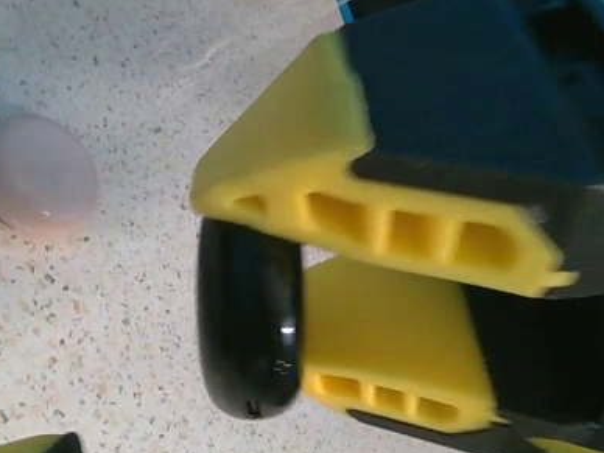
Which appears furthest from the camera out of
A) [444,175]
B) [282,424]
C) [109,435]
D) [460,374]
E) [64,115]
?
[282,424]

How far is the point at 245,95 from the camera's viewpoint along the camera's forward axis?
16.86 inches

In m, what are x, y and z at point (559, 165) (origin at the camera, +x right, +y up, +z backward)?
(0.035, 0.008, -0.083)

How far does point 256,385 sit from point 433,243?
0.133ft

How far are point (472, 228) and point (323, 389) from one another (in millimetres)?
65

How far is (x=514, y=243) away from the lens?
0.09 m

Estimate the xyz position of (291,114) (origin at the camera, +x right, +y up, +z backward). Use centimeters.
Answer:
(-0.2, 1.9, -10.2)

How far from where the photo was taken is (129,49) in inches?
13.08

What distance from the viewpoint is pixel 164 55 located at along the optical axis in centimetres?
35.9

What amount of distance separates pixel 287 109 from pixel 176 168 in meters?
0.24

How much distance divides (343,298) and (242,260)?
0.05 meters

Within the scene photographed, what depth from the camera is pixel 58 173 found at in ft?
0.75

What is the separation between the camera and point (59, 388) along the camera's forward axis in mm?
219

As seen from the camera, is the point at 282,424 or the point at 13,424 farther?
the point at 282,424

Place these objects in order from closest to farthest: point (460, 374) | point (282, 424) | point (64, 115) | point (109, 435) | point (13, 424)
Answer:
point (460, 374) < point (13, 424) < point (109, 435) < point (64, 115) < point (282, 424)

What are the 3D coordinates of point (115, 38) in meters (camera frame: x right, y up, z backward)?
(-0.100, 0.101, -0.325)

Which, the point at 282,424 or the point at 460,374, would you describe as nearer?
the point at 460,374

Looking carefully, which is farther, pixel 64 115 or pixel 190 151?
pixel 190 151

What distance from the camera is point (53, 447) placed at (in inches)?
3.31

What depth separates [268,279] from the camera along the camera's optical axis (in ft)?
0.35

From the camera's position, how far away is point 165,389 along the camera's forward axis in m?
0.26

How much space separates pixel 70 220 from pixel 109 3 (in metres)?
0.16

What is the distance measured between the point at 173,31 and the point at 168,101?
5.8cm
